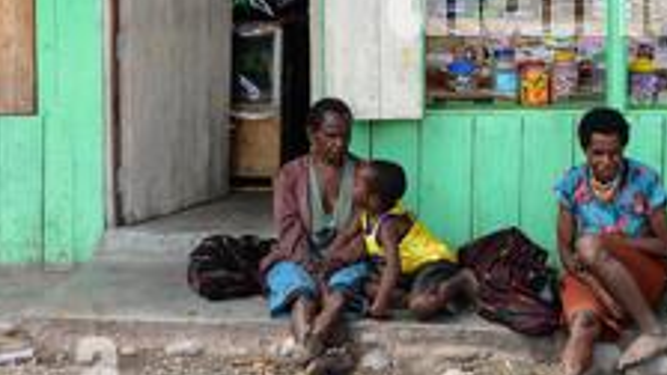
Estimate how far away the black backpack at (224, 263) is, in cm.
588.3
